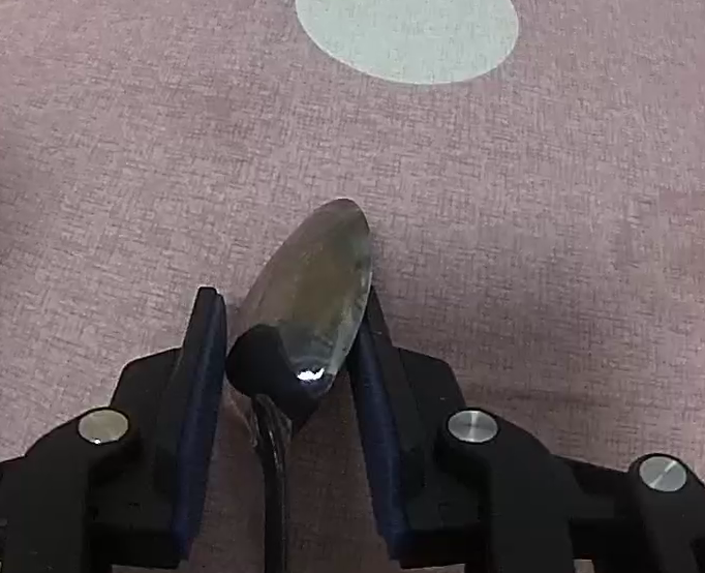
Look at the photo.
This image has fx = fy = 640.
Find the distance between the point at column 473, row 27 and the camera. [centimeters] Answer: Roughly 18.3 centimeters from the viewpoint.
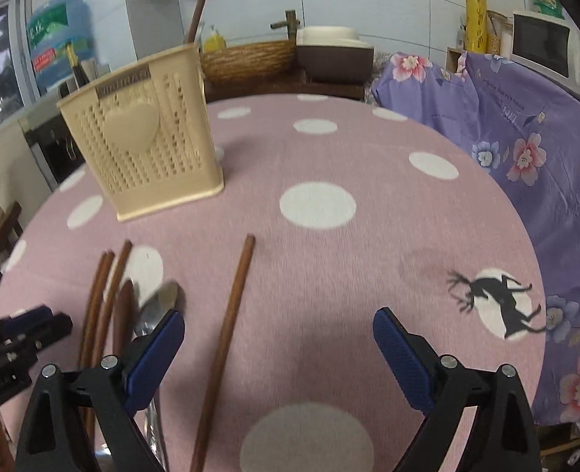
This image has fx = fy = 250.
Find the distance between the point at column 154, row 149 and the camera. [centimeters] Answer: Roughly 19.4 centimeters from the viewpoint.
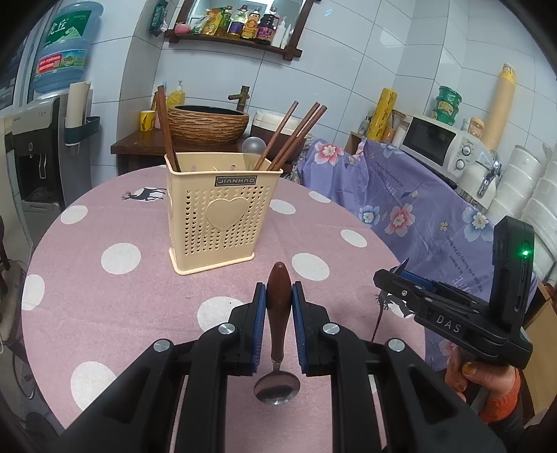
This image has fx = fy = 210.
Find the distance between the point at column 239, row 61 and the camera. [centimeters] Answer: Roughly 88.6 centimeters from the viewpoint.
